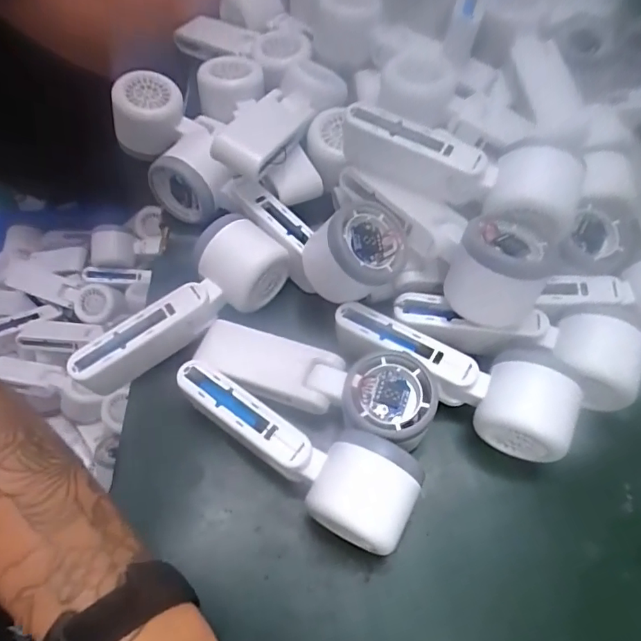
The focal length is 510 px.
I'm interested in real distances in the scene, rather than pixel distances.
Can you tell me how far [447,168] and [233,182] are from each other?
0.530 feet

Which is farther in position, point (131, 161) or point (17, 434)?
point (131, 161)

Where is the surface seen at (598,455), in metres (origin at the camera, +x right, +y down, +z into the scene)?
(0.189, 0.091, 0.347)

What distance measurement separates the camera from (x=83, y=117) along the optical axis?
535 mm

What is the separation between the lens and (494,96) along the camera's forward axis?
0.415m

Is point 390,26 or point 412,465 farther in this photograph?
point 390,26

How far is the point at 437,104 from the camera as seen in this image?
1.225 ft

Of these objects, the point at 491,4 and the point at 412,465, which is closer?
the point at 412,465

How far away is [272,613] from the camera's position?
0.302 metres

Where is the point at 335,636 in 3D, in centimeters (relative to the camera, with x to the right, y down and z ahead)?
(0.9, 18.2, 29.5)

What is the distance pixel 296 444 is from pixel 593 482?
0.201 meters

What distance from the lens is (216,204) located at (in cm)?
40.1

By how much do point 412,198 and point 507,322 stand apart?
10.7 centimetres

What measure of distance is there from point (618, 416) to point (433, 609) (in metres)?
0.183

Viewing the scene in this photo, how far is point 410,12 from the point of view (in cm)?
44.0

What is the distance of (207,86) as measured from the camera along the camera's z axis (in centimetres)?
43.1

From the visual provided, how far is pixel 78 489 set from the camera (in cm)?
27.5

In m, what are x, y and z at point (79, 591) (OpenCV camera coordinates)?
(-0.110, 0.124, 0.234)

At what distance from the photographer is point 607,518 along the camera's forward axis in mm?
329

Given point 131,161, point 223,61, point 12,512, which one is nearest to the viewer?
point 12,512

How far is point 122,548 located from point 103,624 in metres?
0.038

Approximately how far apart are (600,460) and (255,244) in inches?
11.02

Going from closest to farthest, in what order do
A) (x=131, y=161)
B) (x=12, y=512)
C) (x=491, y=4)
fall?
1. (x=12, y=512)
2. (x=491, y=4)
3. (x=131, y=161)
